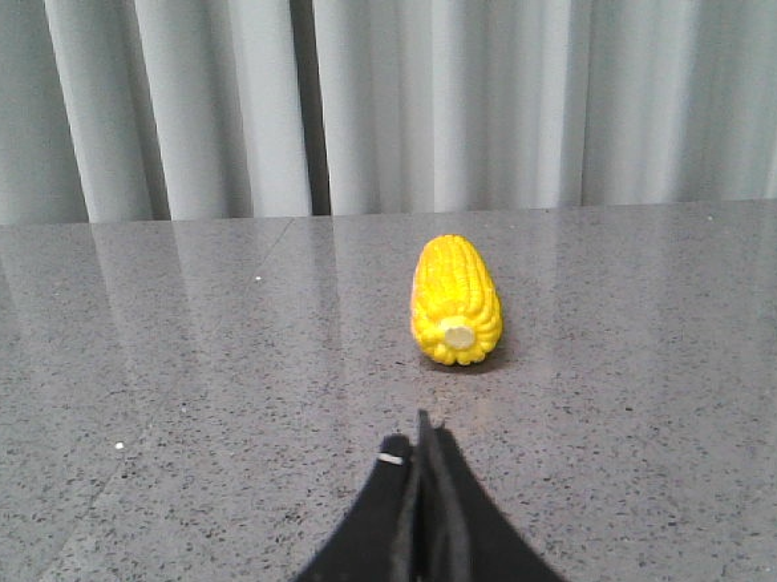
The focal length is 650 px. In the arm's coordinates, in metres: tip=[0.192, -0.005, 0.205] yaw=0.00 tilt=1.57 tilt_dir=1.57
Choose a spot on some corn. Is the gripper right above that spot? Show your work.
Corn: at (456, 296)
Where the gripper would land: below the image
Gap right in the image ≈ 0.016 m
Gap up in the image ≈ 0.235 m
Image right, in the arm's axes = (cos(yaw), sin(yaw)) = (cos(0.00), sin(0.00)) = (1.000, 0.000)
Image up, in the arm's axes = (-sin(yaw), cos(yaw)) = (0.000, 1.000)
Move = gap right · image right + gap up · image up = 0.016 · (1.000, 0.000) + 0.235 · (0.000, 1.000) = (0.016, 0.235) m
New position = tip + move = (0.192, -0.005) + (0.016, 0.235) = (0.208, 0.230) m
Distance to move = √(0.016² + 0.235²) = 0.236 m
Lined up (within 0.02 m)? 0.236 ≥ 0.02, so no
